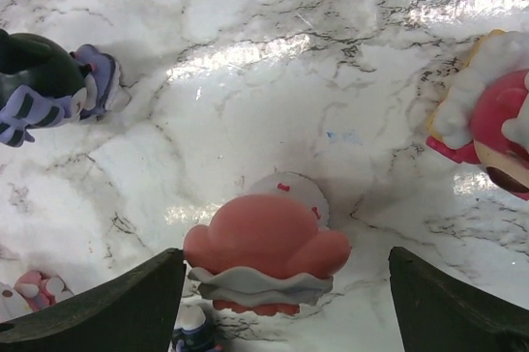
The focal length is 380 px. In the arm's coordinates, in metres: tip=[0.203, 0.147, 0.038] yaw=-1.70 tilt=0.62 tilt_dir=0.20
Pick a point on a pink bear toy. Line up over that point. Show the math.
Pink bear toy: pixel (266, 256)
Spot straight below the gripper: (285, 258)
Gap right in the picture ≈ 0.001 m
Gap up in the picture ≈ 0.011 m
Picture right, in the arm's axes = (cos(yaw), sin(yaw)) = (cos(-1.70), sin(-1.70)) = (-0.129, -0.992)
Picture up, in the arm's axes = (-sin(yaw), cos(yaw)) = (0.992, -0.129)
Move = gap right * picture right + gap up * picture up = 0.001 * (-0.129, -0.992) + 0.011 * (0.992, -0.129) = (0.011, -0.002) m
New position = tip + move = (0.203, 0.147) + (0.011, -0.002) = (0.214, 0.145) m
Length of the move = sqrt(0.011^2 + (-0.002)^2) = 0.011 m
Lined up before moving (within 0.02 m)? 0.011 < 0.02, so yes
